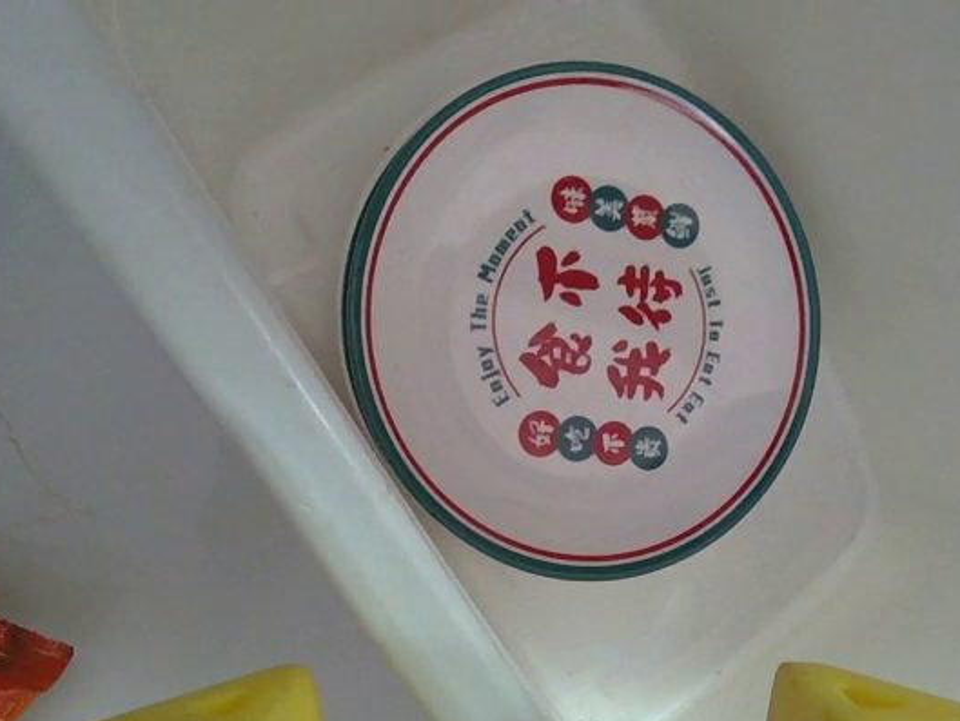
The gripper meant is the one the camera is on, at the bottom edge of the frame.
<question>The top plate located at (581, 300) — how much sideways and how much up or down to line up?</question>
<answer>It needs 1.5 centimetres right and 0.4 centimetres up.</answer>
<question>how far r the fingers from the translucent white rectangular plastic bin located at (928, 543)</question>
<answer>I'd put it at 28.6 centimetres.</answer>
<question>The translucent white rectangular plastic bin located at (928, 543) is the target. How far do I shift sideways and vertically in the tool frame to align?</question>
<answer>The gripper should go 17.5 centimetres right and 11.0 centimetres down.</answer>
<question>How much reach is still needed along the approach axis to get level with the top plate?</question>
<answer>The top plate is 18.3 centimetres ahead.</answer>
